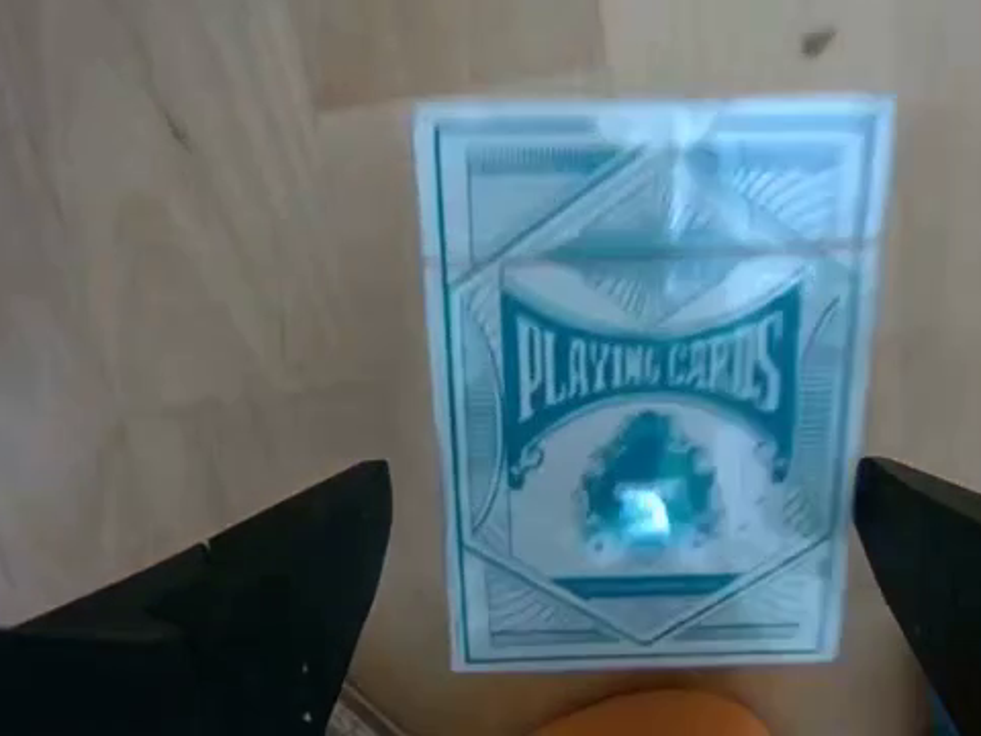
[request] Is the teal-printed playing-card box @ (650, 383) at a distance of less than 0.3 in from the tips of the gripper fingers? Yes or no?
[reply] No.
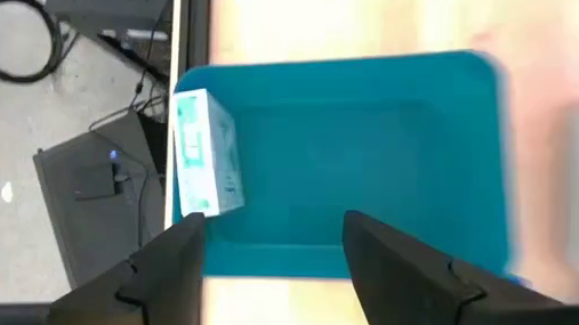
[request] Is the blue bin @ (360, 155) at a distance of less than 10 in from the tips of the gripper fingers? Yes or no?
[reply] Yes.
